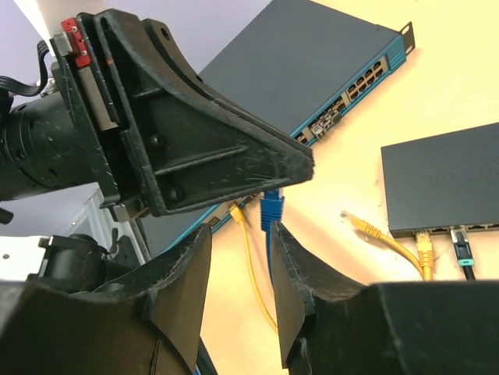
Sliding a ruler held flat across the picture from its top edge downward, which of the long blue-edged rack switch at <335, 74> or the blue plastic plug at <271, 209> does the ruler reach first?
The long blue-edged rack switch
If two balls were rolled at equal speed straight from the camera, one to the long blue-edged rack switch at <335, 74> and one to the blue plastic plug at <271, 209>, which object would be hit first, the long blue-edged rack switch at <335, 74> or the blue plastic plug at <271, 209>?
The blue plastic plug
